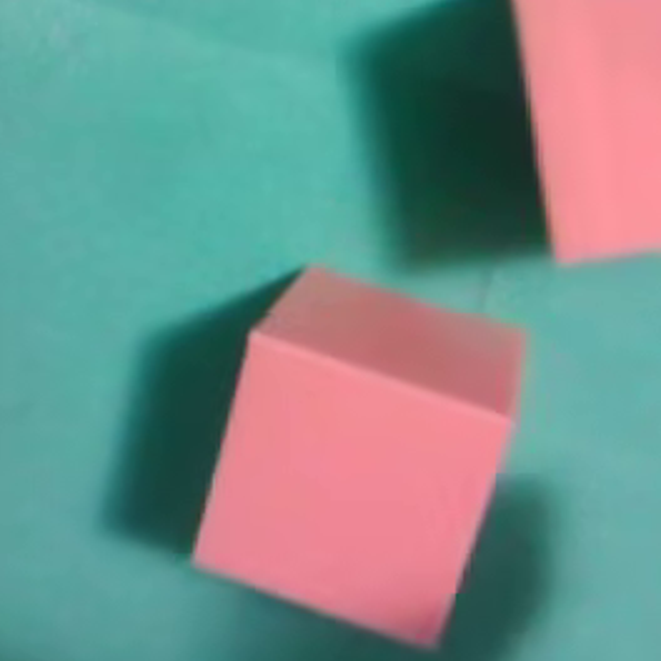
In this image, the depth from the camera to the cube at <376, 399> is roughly 5.1 inches.
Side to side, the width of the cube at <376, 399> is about 1.1 inches.
